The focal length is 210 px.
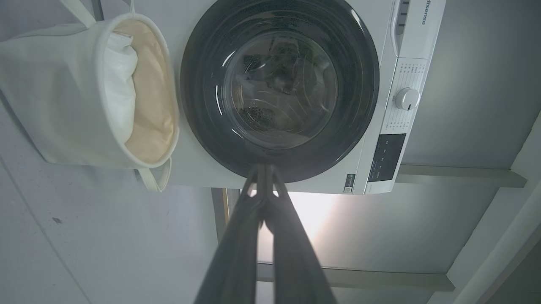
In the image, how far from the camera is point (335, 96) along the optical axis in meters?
0.540

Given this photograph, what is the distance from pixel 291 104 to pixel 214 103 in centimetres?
20.9

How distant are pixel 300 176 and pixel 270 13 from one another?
41.5cm

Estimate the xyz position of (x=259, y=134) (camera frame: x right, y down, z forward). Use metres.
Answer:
(-0.026, -0.037, 0.602)

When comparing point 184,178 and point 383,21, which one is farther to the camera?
point 184,178

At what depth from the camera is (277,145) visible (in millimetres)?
593

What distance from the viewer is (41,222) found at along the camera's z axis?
0.433 m

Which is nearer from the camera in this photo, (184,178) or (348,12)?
(348,12)

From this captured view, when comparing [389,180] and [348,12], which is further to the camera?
[389,180]

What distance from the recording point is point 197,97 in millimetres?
536

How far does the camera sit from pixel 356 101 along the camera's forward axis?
0.507 m

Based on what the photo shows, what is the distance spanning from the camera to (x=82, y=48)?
0.289 m

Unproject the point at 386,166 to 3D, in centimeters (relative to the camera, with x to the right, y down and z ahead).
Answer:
(34.3, 5.6, 60.3)

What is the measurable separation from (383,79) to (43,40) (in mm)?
651

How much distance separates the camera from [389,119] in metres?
0.544

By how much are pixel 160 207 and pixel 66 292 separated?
17.56 inches

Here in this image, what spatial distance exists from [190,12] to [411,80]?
0.559 m

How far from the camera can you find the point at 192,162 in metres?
0.664

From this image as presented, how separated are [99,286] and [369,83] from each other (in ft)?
3.097

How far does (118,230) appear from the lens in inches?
26.60

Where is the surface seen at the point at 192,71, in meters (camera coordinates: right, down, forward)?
(-0.188, -0.186, 0.508)
